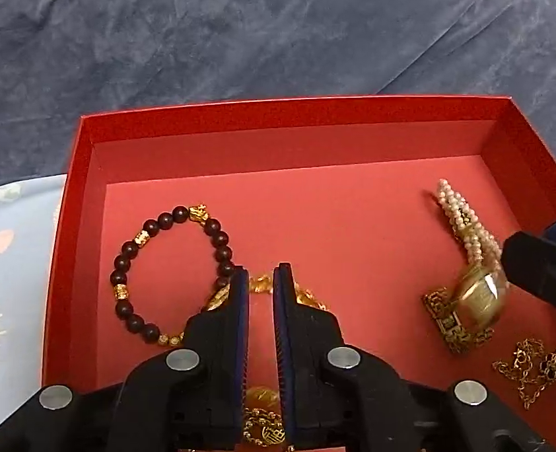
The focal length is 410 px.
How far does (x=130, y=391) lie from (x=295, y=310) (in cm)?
4.5

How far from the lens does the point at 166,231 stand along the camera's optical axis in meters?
0.20

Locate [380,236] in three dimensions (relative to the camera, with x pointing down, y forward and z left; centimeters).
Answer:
(0.6, 20.6, -5.3)

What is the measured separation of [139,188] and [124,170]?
0.01 metres

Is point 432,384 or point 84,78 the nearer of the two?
point 432,384

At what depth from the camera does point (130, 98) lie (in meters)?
0.58

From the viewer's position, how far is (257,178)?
218mm

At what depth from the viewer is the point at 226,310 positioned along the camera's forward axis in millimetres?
101

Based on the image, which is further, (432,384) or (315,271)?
(315,271)

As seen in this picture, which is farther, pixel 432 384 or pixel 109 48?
pixel 109 48

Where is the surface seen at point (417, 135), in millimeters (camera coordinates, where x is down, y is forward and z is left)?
(-50, 220, -80)

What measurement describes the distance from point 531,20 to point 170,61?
625 mm

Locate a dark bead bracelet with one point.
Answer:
(125, 263)

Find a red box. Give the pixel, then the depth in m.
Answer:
(290, 115), 0.194 m

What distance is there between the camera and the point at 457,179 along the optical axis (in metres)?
0.23

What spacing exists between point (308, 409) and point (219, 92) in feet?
1.88

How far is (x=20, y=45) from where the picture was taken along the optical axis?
491 millimetres

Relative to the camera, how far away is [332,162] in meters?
0.23

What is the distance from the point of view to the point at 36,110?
1.891 feet
